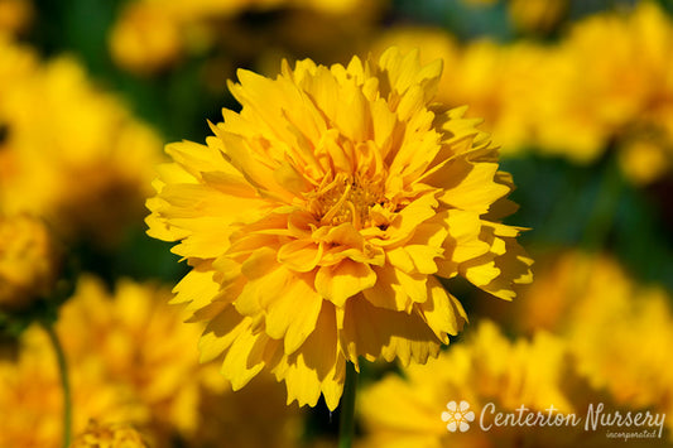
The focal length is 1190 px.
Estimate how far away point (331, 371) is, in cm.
15.7
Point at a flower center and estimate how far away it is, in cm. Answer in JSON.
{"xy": [344, 201], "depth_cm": 16.6}
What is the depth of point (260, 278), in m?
0.16
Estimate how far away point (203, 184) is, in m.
0.16
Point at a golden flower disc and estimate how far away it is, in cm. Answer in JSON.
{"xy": [336, 222], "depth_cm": 17.1}
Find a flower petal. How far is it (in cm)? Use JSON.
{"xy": [344, 280], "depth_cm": 15.8}
